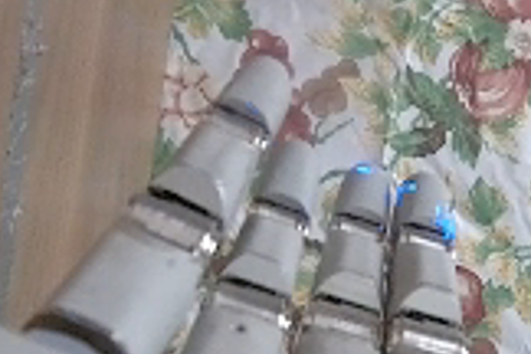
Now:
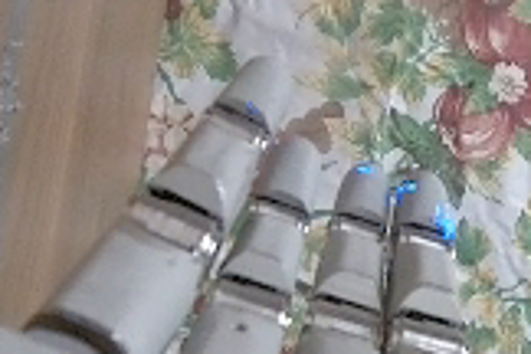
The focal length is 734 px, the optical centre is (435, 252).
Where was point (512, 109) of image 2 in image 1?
[528, 66]
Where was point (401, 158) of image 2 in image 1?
[417, 117]
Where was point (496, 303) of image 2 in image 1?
[513, 262]
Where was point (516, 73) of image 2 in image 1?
out of view
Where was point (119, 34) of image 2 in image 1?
out of view
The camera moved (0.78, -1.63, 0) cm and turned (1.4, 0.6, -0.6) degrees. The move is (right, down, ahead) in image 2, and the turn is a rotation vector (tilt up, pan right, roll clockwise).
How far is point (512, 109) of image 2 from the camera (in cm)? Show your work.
Same point in image 1: (528, 66)
Lens distortion: small, but non-square pixels can throw off triangulation
Depth ≈ 60.4 cm
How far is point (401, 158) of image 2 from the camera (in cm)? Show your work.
Same point in image 1: (417, 117)
Lens distortion: small, but non-square pixels can throw off triangulation
Depth ≈ 59.3 cm
